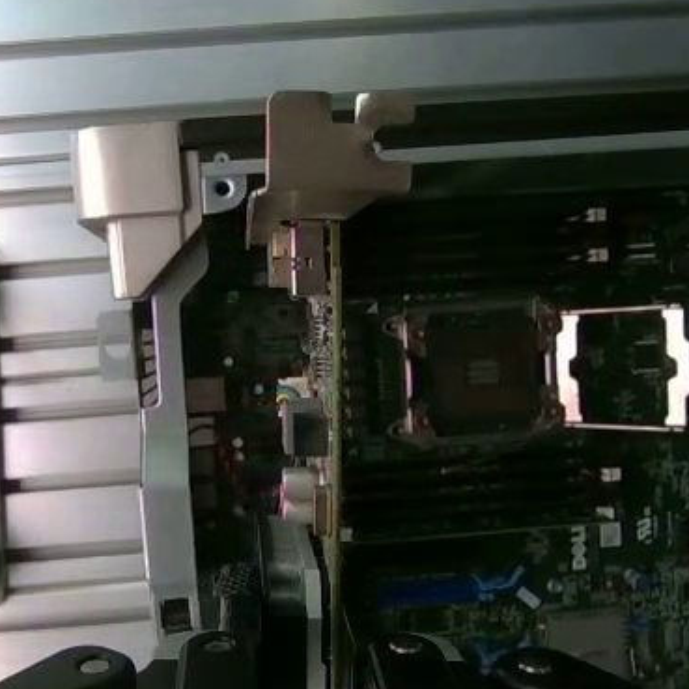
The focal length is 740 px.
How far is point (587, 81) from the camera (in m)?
0.403
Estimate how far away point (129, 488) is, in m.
0.412
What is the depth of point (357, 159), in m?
0.131
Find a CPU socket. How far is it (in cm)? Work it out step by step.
Location: (478, 361)
Edge pixels: (403, 377), (554, 366)
Size in pixels = √((554 - 403)² + (377 - 366)²) = 151 px
True size ≈ 8.1 cm
Depth = focal length · true size / size in pixels = 740 · 8.1 / 151 = 39.7 cm
